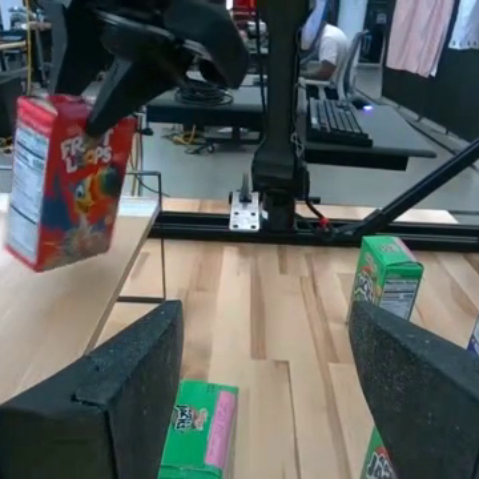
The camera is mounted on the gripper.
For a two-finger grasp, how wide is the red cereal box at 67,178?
8.0 centimeters
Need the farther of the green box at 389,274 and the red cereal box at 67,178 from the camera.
The green box
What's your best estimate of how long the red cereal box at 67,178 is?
12.6 centimeters
